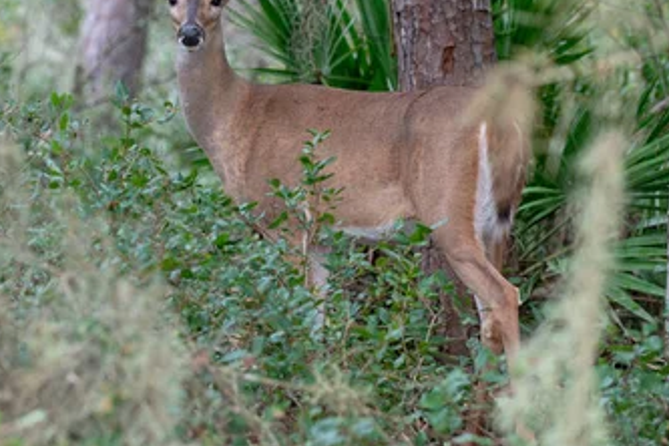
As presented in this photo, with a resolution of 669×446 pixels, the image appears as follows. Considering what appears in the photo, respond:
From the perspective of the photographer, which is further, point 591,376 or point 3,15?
point 3,15

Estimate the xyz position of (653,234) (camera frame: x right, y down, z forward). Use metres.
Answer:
(1.63, 0.06, 15.27)

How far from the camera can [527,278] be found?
1527cm

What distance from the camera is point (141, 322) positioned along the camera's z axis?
24.6 ft

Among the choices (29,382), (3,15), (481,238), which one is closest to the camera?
(29,382)

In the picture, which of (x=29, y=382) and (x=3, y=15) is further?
(x=3, y=15)

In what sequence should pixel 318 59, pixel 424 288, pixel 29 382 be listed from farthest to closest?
pixel 318 59 > pixel 424 288 > pixel 29 382

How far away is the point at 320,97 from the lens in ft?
49.8

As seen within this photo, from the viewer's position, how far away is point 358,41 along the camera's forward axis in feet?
54.2

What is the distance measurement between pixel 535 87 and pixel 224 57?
205cm

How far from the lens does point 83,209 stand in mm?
10955

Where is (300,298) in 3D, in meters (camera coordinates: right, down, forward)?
(-0.12, 0.26, 10.20)

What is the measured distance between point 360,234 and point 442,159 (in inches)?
29.6

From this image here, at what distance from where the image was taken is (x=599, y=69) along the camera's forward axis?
41.3 ft

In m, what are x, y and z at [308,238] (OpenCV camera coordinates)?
(-0.11, 0.06, 12.19)

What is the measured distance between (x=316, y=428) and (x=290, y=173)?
6.97 m

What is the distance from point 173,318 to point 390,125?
512 centimetres

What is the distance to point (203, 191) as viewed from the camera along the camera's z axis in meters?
12.8

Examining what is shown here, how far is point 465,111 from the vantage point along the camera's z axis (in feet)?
43.8

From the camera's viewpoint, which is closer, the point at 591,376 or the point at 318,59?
the point at 591,376

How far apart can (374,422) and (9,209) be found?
5.51 ft

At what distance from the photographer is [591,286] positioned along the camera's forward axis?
24.6 ft

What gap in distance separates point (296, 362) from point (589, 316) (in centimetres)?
253
